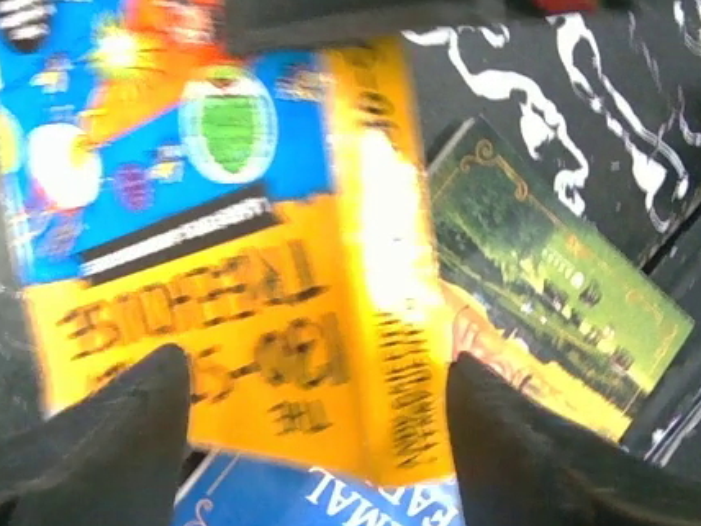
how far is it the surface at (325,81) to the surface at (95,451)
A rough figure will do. 3 inches
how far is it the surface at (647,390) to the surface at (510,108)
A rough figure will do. 6 inches
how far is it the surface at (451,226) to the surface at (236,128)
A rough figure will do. 6 inches
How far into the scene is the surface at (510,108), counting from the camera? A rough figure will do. 12 inches
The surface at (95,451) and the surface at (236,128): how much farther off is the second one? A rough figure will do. 3 inches
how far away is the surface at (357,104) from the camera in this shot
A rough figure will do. 6 inches
